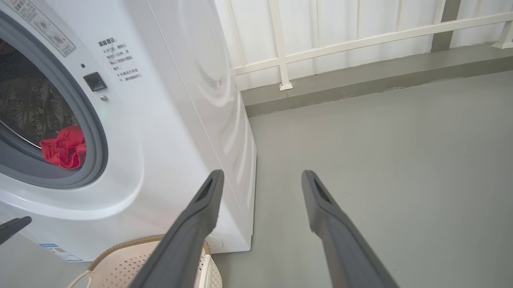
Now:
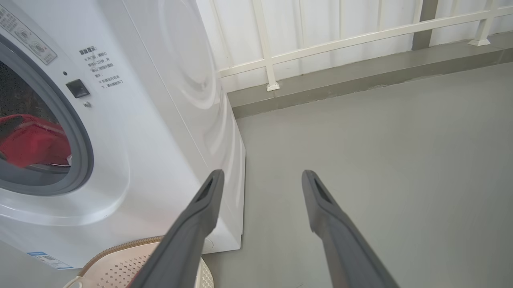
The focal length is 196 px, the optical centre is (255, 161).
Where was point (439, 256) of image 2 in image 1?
[459, 268]
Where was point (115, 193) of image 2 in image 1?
[127, 188]
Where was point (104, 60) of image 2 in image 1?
[123, 52]
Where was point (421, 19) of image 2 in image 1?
[442, 20]
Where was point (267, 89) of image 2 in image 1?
[280, 88]
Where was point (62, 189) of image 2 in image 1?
[75, 182]
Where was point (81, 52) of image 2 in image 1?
[100, 43]
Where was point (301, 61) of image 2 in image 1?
[315, 61]
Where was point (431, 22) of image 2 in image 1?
[453, 23]
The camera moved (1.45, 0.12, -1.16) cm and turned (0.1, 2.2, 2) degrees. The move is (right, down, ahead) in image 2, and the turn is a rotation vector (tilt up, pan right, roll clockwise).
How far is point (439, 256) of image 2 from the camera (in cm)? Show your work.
In image 1: (459, 268)
Lens distortion: too large to triangulate
Depth by eye: about 39.2 cm
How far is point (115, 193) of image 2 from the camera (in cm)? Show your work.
In image 1: (127, 188)
Lens distortion: small
With the camera's turn undone = (127, 188) rotated by (-0.1, -2.2, -2) degrees = (117, 194)
Disparity in x = 117 - 115 = 2 px, too small to triangulate
Depth by eye: about 37.2 cm
